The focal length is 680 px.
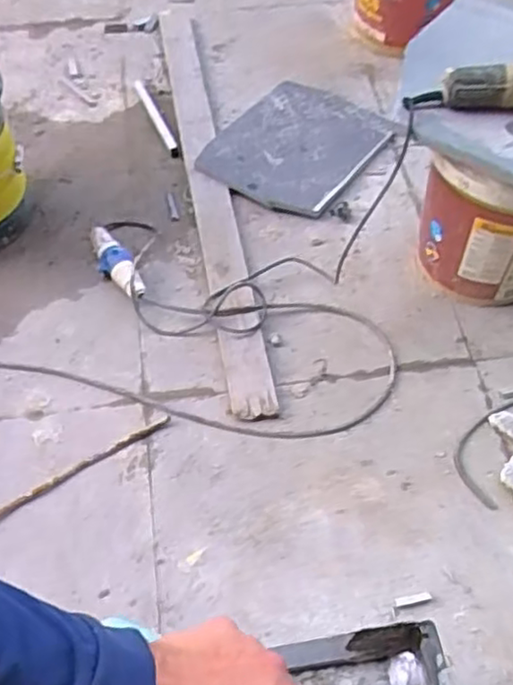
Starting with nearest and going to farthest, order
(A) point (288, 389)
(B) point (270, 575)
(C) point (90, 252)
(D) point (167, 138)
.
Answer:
(B) point (270, 575) → (A) point (288, 389) → (C) point (90, 252) → (D) point (167, 138)

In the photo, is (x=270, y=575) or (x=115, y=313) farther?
(x=115, y=313)

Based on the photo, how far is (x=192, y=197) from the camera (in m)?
1.519

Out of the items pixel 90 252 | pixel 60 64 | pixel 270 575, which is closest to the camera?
pixel 270 575

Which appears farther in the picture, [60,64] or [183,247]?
[60,64]

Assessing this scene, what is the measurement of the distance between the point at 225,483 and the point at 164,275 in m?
0.498

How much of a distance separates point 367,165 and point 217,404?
0.685 metres

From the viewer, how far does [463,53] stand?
4.180 feet

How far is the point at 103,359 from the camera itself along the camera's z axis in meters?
1.285

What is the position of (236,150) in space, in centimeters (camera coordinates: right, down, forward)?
(-4.3, -42.1, 156.4)

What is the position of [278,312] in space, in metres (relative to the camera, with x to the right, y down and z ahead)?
(0.044, -0.055, 1.341)

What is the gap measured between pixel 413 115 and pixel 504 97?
0.140m

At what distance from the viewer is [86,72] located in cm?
185.8

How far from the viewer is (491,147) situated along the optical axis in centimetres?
108.0

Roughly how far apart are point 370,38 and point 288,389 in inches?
40.53

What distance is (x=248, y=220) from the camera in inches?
58.25

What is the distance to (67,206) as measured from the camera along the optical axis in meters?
1.558

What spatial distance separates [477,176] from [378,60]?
0.823 metres

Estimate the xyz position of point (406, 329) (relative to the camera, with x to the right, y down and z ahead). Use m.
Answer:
(0.287, -0.024, 1.302)

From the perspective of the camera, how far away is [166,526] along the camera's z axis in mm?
1073

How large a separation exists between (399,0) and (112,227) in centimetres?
88.7

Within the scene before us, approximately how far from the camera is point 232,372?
1253 mm

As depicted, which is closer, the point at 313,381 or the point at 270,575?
the point at 270,575
